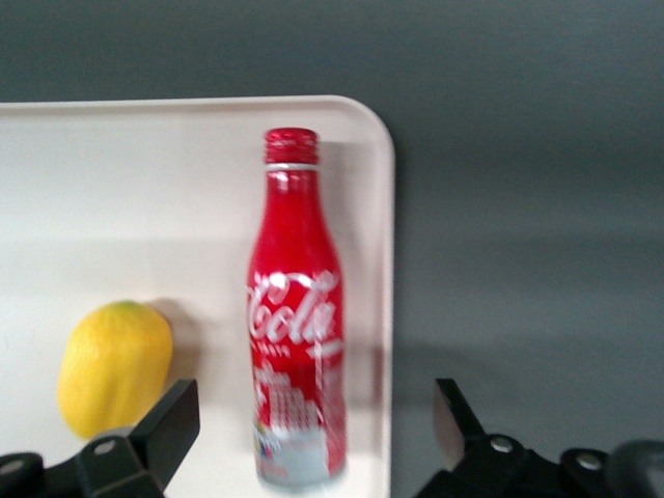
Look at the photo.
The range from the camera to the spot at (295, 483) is 20.5 centimetres.
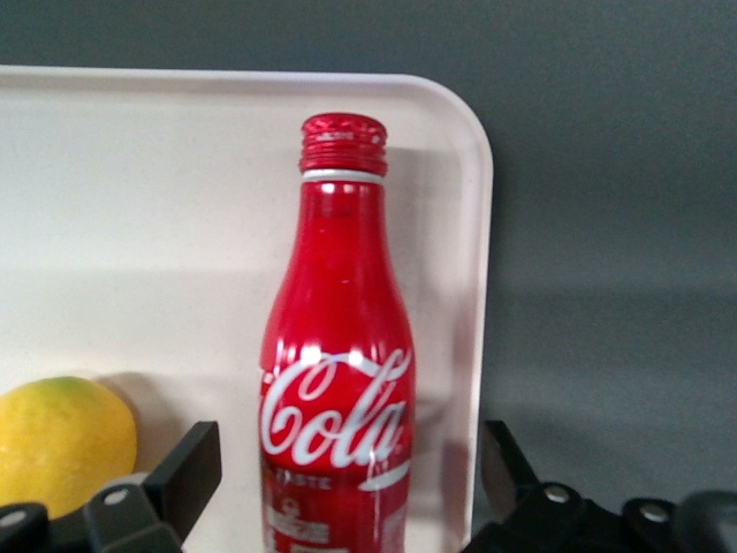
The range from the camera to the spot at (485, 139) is 16.6 centimetres.
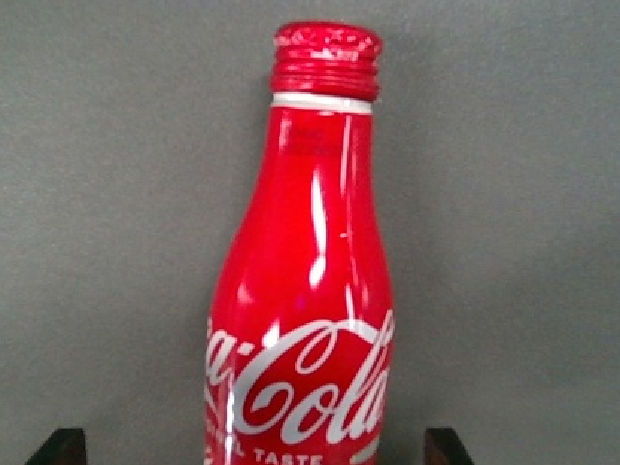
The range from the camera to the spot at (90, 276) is 18.2 centimetres.
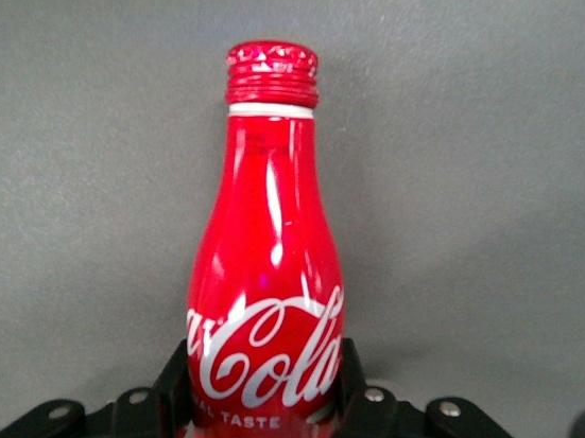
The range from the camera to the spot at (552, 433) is 17.5 centimetres.
